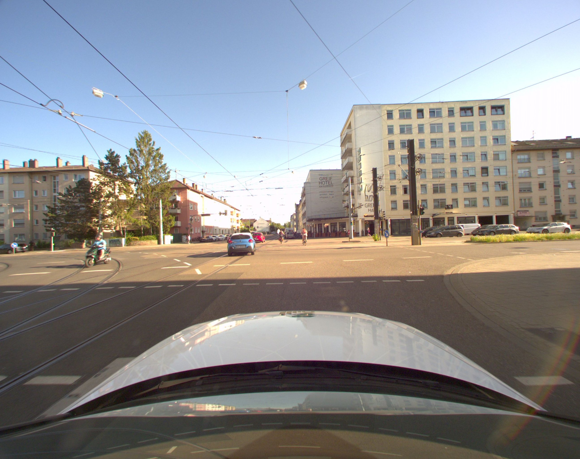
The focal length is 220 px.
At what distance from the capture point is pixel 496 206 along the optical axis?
131 ft

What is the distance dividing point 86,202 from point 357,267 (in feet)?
163

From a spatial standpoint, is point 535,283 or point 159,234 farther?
point 159,234

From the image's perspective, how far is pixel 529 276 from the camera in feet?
19.4

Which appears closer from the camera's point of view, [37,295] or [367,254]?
[37,295]

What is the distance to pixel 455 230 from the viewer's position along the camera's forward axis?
27.8 meters

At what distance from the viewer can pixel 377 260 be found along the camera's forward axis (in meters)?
10.1

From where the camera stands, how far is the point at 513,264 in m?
7.97

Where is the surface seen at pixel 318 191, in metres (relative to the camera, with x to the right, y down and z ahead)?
(5.87, -8.77, 52.25)

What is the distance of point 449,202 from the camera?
4017cm

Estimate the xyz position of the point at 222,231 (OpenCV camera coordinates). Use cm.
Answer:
(-2387, 123, 7223)

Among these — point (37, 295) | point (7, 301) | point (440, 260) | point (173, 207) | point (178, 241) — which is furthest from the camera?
point (173, 207)

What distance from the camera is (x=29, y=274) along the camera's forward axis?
355 inches

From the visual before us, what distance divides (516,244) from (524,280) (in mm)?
12804

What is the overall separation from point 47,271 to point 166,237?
32.2m

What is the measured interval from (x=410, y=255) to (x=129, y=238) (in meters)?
42.0

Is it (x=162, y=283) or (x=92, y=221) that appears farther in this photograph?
(x=92, y=221)

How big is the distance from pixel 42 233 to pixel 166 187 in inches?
1111

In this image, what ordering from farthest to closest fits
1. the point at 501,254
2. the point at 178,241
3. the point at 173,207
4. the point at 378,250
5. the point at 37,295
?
1. the point at 173,207
2. the point at 178,241
3. the point at 378,250
4. the point at 501,254
5. the point at 37,295

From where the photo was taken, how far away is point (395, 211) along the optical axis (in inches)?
1585

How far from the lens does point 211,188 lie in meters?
19.6

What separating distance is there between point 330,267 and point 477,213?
150 feet

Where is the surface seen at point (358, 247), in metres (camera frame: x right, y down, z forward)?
(4.97, 1.45, 16.72)
